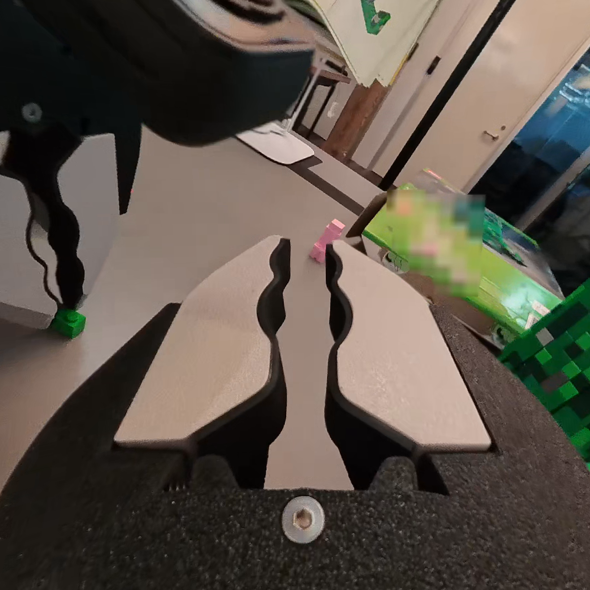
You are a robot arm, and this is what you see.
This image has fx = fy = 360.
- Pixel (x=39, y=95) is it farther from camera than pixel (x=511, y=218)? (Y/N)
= N
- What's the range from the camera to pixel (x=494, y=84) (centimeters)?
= 307.1
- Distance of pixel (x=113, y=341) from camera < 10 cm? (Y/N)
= N
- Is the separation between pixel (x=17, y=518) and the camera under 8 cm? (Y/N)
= Y
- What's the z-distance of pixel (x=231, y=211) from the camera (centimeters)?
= 34.8
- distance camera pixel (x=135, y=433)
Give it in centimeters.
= 6.7
